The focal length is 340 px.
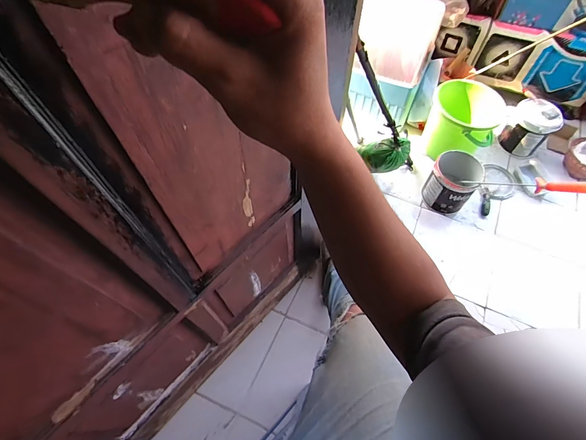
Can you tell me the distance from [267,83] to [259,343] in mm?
996

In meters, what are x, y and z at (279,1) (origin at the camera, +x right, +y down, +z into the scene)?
(-0.006, -0.098, 0.151)

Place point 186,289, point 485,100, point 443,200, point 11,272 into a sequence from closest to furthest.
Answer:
point 11,272 < point 186,289 < point 443,200 < point 485,100

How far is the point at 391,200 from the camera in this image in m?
1.277

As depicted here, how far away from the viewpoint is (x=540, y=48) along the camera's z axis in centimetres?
142.5

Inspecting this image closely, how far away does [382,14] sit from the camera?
4.405 feet

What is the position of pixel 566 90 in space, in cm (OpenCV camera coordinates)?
(132.7, -62.5, 153.3)

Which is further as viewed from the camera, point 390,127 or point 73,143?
point 390,127

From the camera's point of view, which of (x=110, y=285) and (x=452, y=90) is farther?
(x=452, y=90)

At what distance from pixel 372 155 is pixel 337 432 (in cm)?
86.4

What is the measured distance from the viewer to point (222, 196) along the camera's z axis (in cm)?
48.5

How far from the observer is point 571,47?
57.14 inches

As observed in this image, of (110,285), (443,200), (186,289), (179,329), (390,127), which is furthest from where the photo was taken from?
(443,200)

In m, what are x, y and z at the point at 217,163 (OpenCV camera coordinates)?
(-0.094, -0.070, 0.428)

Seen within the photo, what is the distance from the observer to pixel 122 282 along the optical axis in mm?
438

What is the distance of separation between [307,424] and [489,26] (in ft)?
5.681

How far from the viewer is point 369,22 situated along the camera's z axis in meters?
1.378

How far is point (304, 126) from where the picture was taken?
187mm

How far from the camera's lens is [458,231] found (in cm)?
127.7

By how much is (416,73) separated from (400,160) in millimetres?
506

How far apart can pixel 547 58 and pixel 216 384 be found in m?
1.884

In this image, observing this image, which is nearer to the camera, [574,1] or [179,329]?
[179,329]

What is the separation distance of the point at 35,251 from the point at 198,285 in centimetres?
30.4
